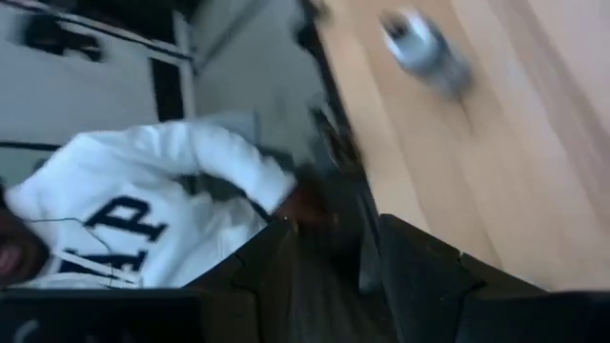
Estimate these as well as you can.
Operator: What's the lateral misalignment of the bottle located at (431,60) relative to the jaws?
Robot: Right 7.8 centimeters
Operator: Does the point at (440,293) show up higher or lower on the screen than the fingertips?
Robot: Lower
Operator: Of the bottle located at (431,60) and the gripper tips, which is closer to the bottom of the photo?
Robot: The gripper tips
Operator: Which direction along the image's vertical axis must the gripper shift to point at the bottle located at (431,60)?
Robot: Up
